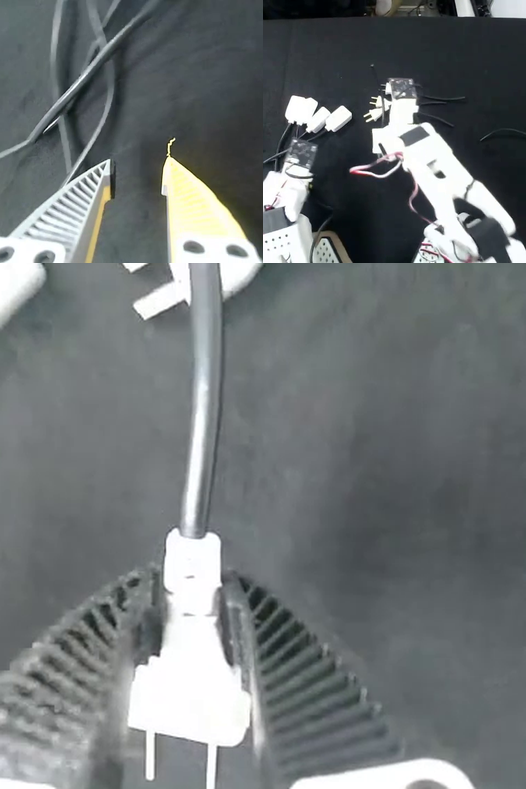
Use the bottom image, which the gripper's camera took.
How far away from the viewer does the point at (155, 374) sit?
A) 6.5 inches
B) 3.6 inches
A
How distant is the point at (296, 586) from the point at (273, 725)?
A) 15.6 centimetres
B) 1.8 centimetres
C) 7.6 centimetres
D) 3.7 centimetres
C
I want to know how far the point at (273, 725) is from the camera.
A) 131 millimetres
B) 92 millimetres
B
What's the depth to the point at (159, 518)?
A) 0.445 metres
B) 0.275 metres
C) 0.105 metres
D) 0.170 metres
D
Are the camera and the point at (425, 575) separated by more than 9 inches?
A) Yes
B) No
B
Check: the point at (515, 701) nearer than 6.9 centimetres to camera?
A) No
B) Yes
A
